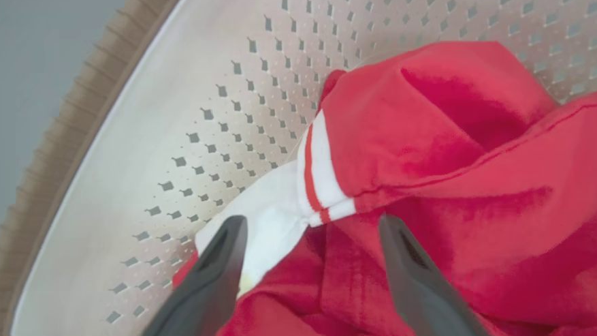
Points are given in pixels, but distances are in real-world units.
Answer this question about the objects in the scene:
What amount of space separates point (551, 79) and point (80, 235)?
0.260 m

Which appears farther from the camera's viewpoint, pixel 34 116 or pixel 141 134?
pixel 34 116

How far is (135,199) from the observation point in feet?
0.566

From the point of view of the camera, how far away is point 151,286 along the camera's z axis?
0.642ft

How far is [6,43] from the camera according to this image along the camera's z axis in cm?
37.8

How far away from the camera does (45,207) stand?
0.134 m

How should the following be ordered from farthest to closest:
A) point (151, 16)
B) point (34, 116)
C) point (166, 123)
point (34, 116)
point (166, 123)
point (151, 16)

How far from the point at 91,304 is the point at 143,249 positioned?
0.120 ft

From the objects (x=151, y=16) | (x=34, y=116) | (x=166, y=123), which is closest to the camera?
(x=151, y=16)

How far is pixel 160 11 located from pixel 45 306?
13.5cm

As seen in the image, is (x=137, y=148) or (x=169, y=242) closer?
(x=137, y=148)

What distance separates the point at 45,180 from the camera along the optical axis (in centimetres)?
13.1

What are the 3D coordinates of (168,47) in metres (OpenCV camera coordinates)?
(-0.056, -0.052, 0.151)

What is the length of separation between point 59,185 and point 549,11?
0.237 meters

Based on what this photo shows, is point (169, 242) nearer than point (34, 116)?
Yes

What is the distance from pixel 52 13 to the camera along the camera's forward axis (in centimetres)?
37.6

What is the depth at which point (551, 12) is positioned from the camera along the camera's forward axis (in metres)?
0.160

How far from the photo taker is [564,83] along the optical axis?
0.181 meters

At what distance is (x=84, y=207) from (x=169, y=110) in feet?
0.191

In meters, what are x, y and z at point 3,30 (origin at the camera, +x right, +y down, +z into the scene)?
(-0.323, -0.151, 0.383)

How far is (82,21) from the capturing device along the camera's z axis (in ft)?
1.204

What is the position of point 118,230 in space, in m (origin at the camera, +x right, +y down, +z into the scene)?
(-0.091, 0.032, 0.170)
